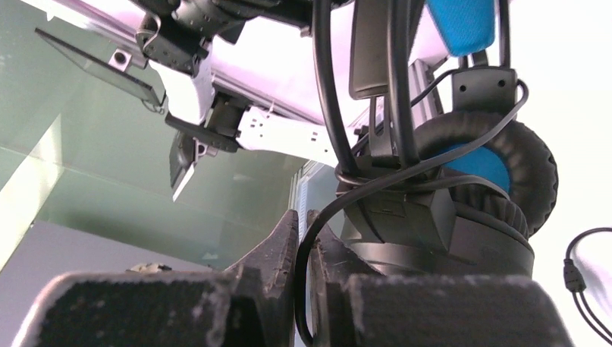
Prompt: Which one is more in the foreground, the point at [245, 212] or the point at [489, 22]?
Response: the point at [489, 22]

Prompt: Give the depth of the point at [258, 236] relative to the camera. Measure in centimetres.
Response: 194 cm

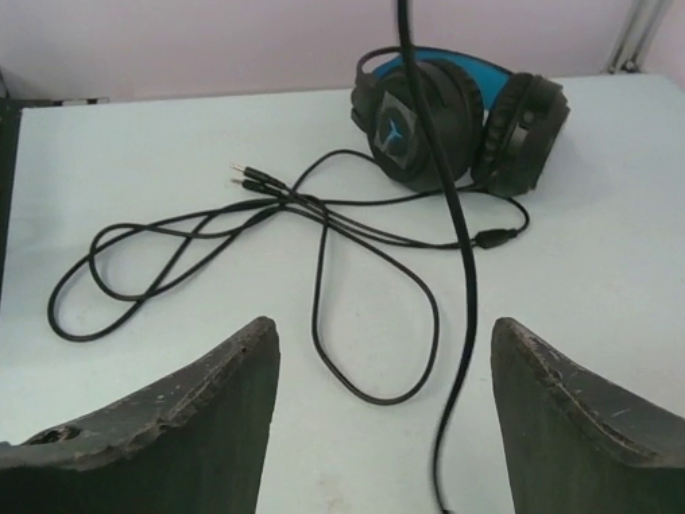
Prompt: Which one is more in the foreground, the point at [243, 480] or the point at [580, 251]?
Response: the point at [243, 480]

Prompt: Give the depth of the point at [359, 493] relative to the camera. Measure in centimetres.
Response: 31 cm

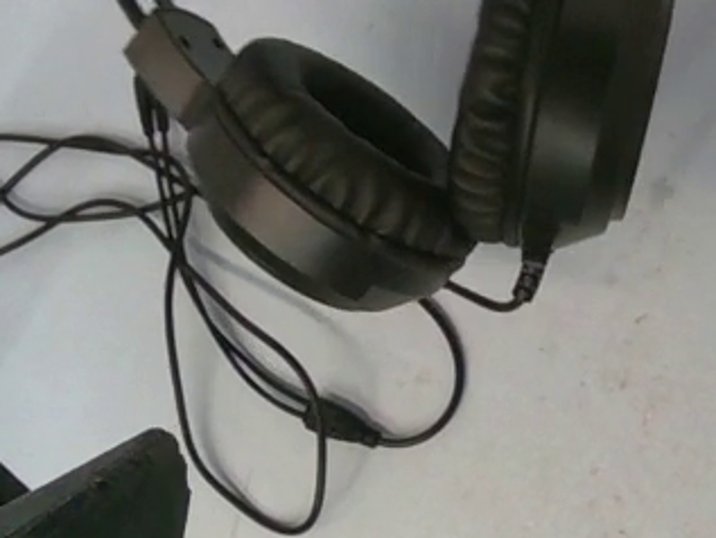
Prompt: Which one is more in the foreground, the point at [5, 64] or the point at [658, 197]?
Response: the point at [658, 197]

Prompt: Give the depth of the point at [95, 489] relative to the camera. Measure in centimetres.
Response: 12 cm

